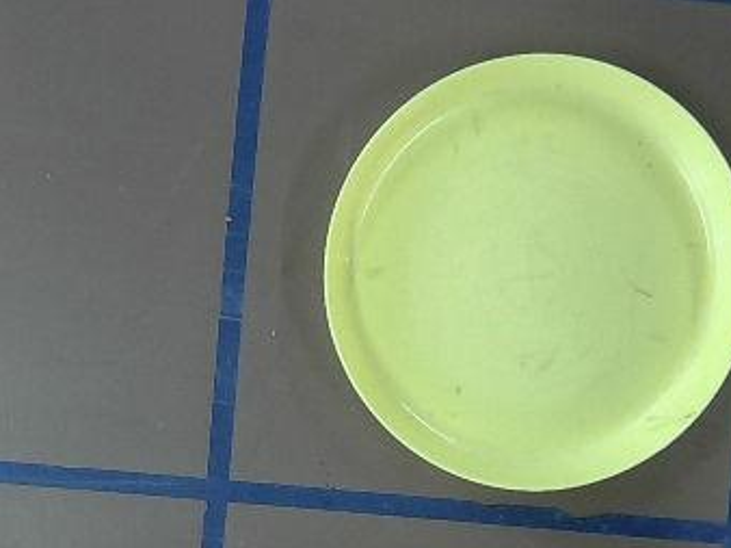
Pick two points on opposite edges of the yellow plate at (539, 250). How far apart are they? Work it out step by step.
Real span ≈ 18.6 cm
Edges: (538, 55), (538, 488)
Span in the image = 488 − 55 = 433 px
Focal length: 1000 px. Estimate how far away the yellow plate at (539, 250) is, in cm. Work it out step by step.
Depth = focal length × real span ÷ span in the image = 1000 × 18.6 ÷ 433 = 43.0 cm
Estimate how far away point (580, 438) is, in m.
0.446
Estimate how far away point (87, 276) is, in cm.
43.8
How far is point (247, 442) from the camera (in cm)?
44.7
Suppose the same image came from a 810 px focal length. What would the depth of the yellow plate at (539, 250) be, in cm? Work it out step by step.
Depth = focal length × real span ÷ span in the image = 810 × 18.6 ÷ 433 = 34.8 cm
